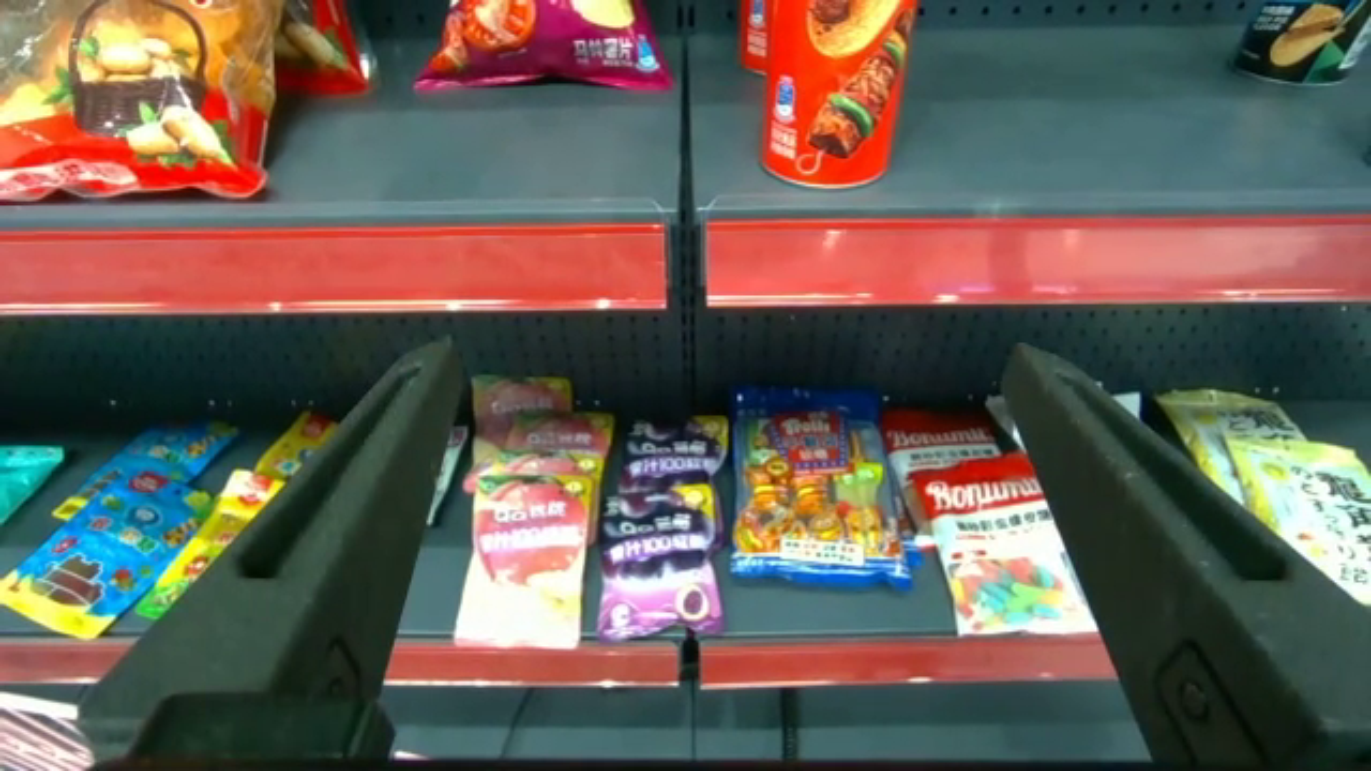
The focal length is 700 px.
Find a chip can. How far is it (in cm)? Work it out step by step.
Pixel: (840, 39)
Opposite edges: (767, 88), (899, 96)
Size in the image = √((899 − 767)² + (96 − 88)²) = 132 px
True size ≈ 6.2 cm
Distance from the camera = focal length × true size ÷ size in the image = 700 × 6.2 ÷ 132 = 32.9 cm
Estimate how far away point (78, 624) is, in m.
0.639
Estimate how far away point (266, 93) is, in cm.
38.5
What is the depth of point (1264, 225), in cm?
31.8
